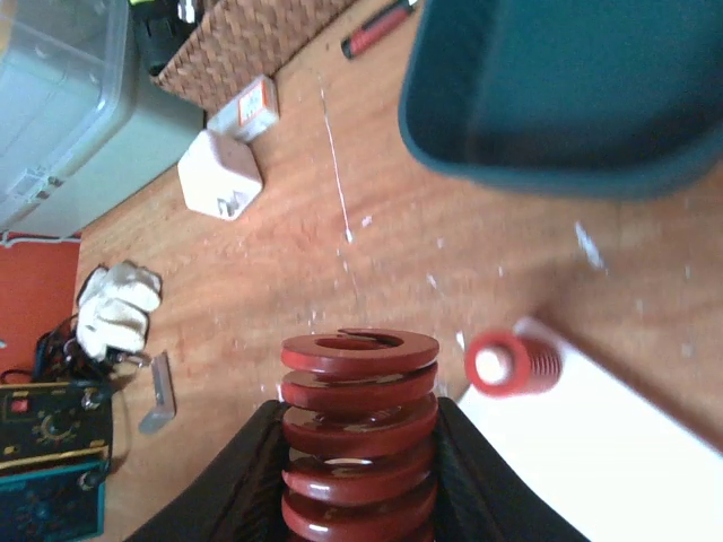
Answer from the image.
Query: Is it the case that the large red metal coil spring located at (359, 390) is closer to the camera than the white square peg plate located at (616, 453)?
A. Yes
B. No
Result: A. Yes
